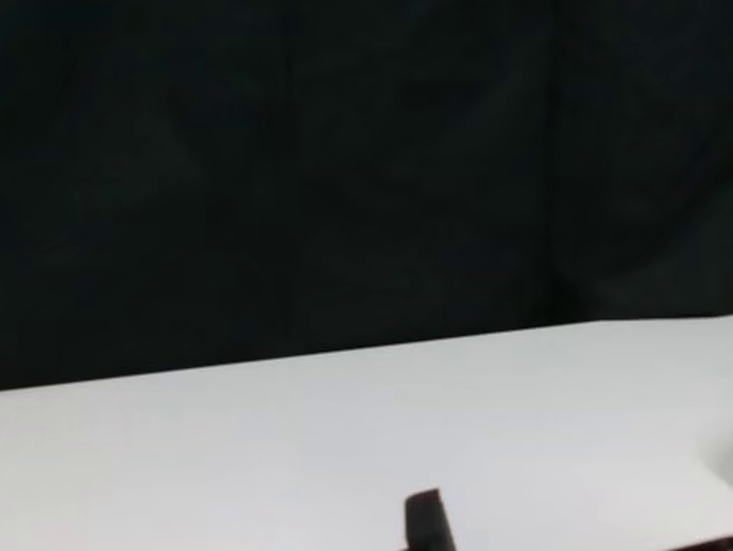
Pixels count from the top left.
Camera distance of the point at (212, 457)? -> about 42.2 centimetres
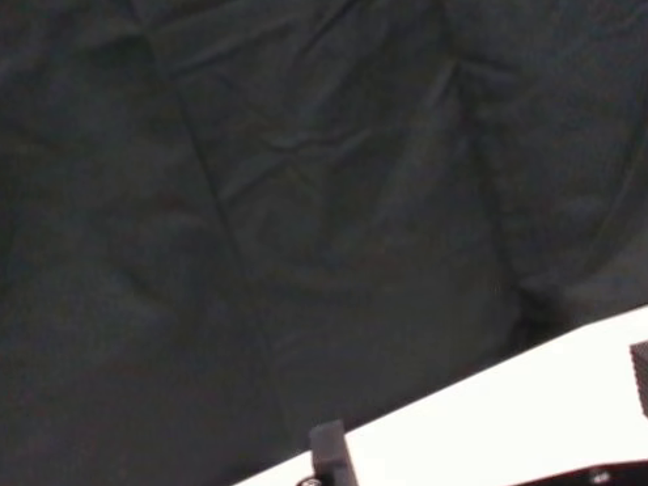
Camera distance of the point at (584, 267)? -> about 51.2 centimetres
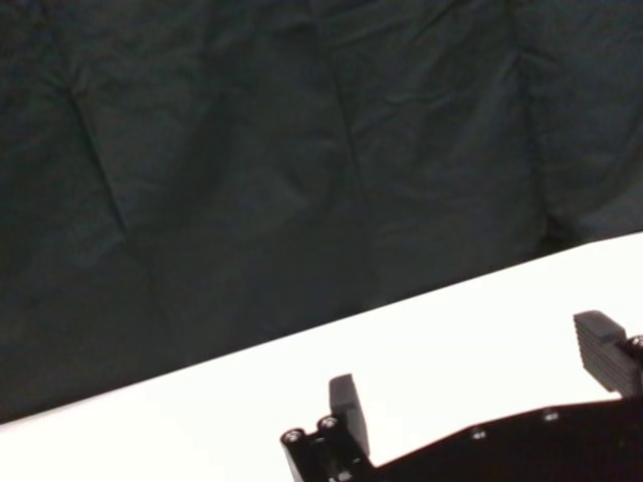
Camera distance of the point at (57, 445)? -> about 49.9 centimetres
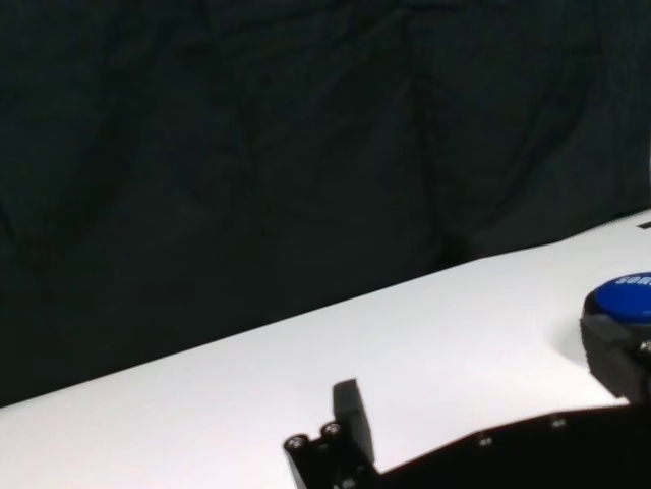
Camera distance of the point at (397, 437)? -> about 36.6 centimetres
